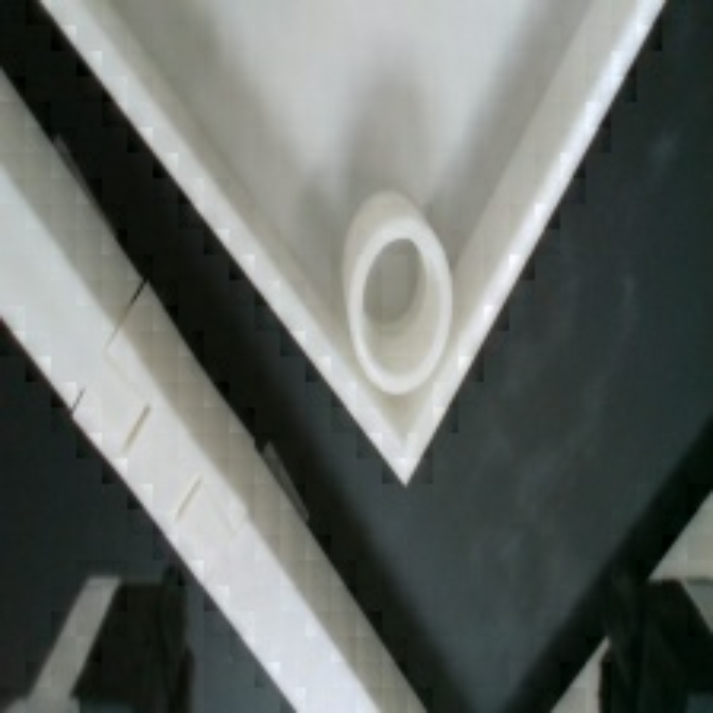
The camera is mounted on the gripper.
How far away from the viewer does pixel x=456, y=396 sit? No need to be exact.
190 millimeters.
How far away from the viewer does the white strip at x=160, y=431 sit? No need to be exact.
151 millimeters.
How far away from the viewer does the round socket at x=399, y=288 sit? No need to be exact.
175 millimeters.
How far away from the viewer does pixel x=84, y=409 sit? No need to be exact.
147 millimeters.
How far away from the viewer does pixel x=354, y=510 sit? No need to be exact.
193 millimeters.
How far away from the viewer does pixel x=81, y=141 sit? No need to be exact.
158 millimeters.
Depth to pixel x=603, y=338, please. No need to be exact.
193 millimeters.
